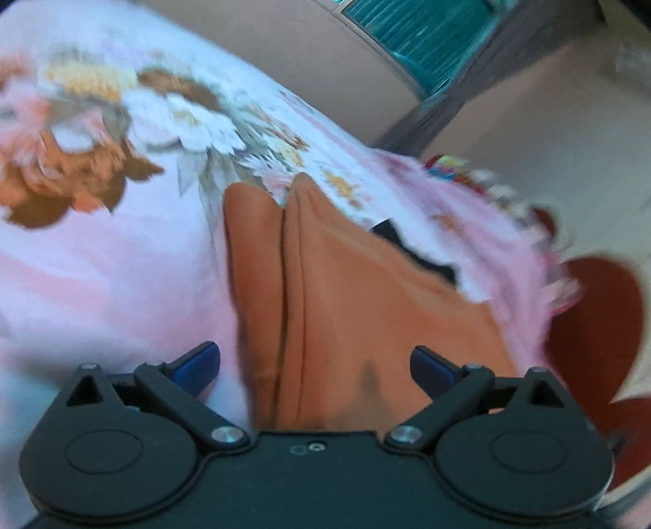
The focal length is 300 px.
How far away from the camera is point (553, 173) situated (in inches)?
46.94

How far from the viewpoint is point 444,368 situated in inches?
4.12

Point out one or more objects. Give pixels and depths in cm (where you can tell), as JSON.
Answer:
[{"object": "pink floral bedsheet", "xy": [102, 285], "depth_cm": 10.1}, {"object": "orange garment", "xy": [346, 309]}]

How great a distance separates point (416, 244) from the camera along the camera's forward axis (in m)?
0.47

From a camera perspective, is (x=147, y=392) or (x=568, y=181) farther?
(x=568, y=181)

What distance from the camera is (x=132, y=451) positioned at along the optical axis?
1.83 inches

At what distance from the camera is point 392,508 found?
40 millimetres

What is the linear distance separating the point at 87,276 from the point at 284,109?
0.50m

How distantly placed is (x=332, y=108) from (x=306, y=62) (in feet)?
0.97

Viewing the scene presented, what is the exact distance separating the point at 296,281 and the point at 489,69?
197.1 centimetres

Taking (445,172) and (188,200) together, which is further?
(445,172)

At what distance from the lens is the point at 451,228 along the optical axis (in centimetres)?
75.6

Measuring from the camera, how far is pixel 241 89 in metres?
0.39

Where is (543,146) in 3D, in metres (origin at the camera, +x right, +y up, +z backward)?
(1.302, 0.757, -1.278)

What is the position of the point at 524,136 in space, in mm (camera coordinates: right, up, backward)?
(1268, 870, -1410)

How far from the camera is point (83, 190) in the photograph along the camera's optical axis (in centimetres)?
11.5

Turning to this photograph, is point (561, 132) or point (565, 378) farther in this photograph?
point (561, 132)

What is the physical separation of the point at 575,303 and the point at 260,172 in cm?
126.2
